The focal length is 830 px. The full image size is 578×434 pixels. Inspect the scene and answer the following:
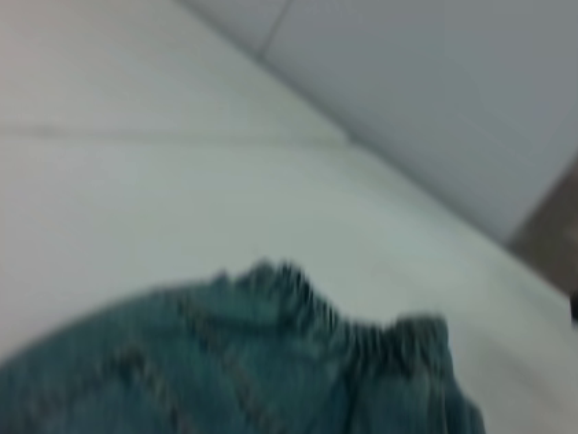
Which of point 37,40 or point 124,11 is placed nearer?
point 37,40

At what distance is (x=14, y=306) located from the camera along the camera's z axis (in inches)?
15.31

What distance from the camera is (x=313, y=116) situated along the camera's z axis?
95.6cm

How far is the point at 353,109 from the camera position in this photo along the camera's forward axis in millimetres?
976

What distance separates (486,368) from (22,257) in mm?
341

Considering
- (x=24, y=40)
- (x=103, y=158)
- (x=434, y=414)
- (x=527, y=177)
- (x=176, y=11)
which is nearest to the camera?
(x=434, y=414)

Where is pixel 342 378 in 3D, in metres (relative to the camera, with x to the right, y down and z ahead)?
(0.028, 0.084, 0.431)

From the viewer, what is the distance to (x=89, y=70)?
717 millimetres

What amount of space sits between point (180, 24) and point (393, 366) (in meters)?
0.659

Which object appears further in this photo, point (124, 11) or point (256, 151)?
point (124, 11)

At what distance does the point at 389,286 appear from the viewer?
2.104ft

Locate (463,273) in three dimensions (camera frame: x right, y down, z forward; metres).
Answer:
(0.155, 0.051, 0.751)

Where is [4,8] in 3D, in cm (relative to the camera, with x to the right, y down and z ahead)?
(-24.9, -18.2, 74.0)

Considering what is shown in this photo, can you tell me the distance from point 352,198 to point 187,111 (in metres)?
0.170

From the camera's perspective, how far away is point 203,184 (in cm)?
62.8

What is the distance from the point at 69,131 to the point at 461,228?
1.450ft

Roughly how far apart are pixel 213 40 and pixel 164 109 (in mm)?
314

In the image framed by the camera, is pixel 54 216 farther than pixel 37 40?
No

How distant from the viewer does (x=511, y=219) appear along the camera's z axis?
888mm

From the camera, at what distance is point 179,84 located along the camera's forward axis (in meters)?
0.806

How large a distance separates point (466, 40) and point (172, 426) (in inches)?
26.39

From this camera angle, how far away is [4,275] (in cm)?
40.6

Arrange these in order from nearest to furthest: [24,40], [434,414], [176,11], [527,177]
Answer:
[434,414], [24,40], [527,177], [176,11]
